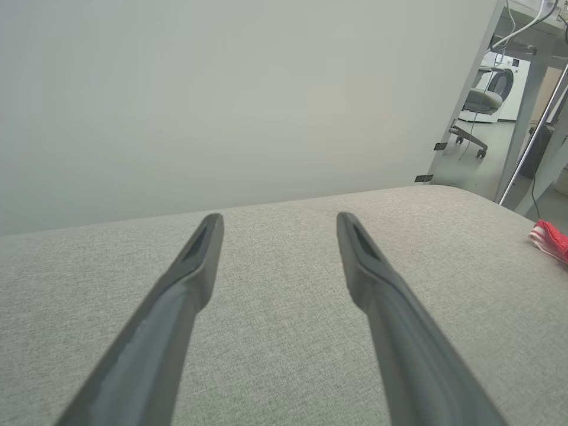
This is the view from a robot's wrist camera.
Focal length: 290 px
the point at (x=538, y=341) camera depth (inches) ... 10.0
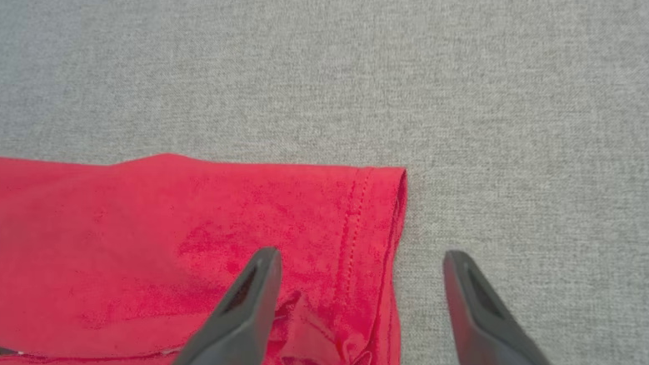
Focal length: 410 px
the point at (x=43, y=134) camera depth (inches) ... 8.9
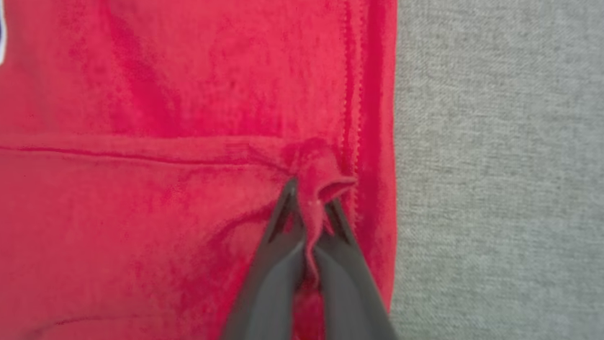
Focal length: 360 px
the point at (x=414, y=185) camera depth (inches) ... 4.3
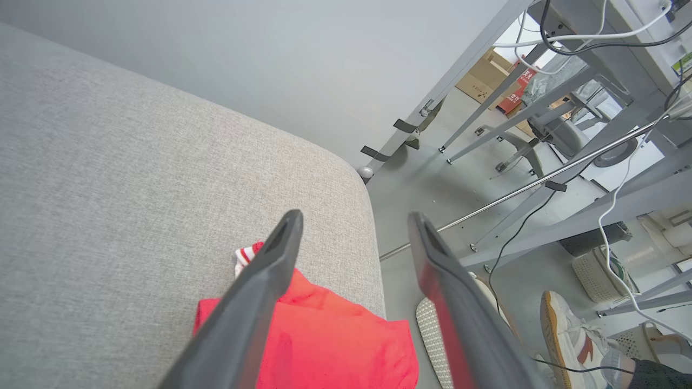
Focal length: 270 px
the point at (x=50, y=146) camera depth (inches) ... 8.1
